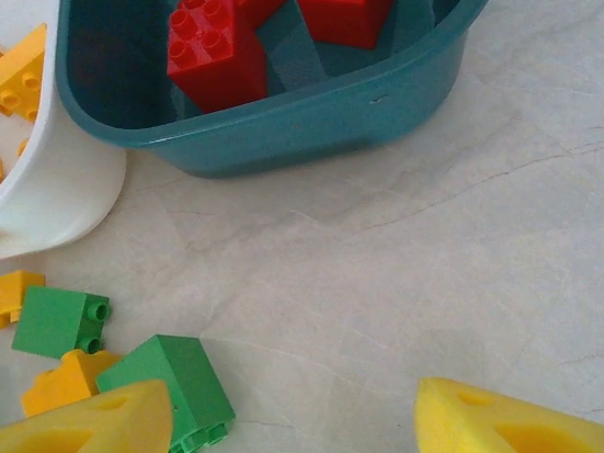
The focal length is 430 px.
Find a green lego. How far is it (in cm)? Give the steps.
Position in the image: (173, 359)
Edges: (136, 347), (207, 445)
Apparent size = √((207 − 136)² + (445 − 347)²) = 121 px
Real size ≈ 4.4 cm
Distance = focal length × real size / apparent size = 430 × 4.4 / 121 = 15.6 cm
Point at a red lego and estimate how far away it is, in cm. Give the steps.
Position in the image: (344, 8)
Edges: (302, 12), (388, 12)
Apparent size = 388 − 302 = 86 px
Real size ≈ 3.9 cm
Distance = focal length × real size / apparent size = 430 × 3.9 / 86 = 19.5 cm
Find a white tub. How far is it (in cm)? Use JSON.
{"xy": [56, 191], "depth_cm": 18.0}
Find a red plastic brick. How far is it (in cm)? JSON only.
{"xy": [215, 48], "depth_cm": 17.6}
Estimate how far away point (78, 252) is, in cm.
22.6
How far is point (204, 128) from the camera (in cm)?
13.7
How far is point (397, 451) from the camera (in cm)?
15.4
